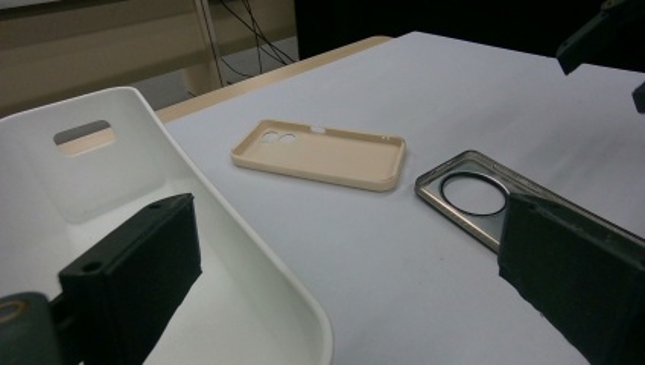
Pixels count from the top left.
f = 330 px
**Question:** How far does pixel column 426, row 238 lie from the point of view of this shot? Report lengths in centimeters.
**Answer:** 25 centimeters

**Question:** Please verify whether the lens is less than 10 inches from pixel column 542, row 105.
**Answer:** no

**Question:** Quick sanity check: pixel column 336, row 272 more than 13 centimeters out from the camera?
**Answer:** yes

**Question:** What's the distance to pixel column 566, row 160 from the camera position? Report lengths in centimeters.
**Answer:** 31 centimeters

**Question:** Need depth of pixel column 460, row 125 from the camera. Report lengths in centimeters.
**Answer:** 37 centimeters

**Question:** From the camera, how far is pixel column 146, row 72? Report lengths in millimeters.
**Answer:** 1504 millimeters

